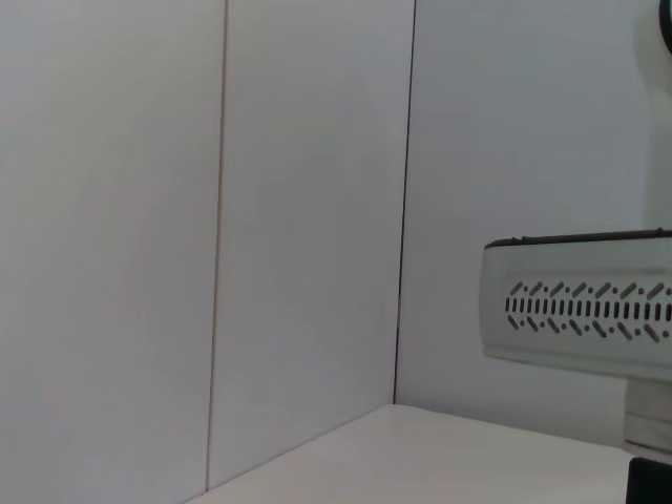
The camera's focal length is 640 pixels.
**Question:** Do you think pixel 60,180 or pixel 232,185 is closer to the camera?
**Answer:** Pixel 60,180

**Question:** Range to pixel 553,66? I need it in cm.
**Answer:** About 77.0 centimetres

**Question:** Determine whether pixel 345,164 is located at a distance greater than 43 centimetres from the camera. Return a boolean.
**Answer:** True

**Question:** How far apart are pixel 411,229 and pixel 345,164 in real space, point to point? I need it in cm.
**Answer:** About 17.6 centimetres

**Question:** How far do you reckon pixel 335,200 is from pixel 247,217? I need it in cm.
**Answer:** About 15.4 centimetres

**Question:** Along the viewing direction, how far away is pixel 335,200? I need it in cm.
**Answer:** About 70.3 centimetres

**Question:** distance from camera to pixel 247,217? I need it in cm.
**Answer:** About 57.5 centimetres

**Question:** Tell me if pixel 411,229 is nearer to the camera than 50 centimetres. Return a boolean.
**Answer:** False

